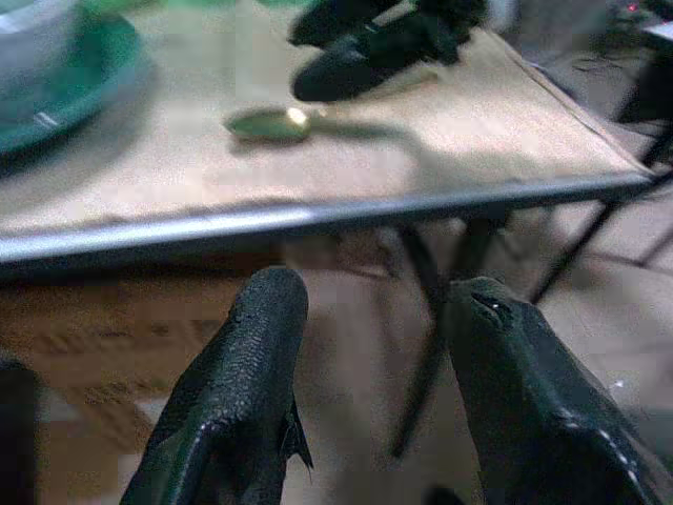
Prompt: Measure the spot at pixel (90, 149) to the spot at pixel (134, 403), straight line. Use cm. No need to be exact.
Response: 47 centimeters

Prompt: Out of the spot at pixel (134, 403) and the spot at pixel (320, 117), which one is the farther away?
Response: The spot at pixel (134, 403)

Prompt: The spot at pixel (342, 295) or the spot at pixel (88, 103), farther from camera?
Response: The spot at pixel (342, 295)

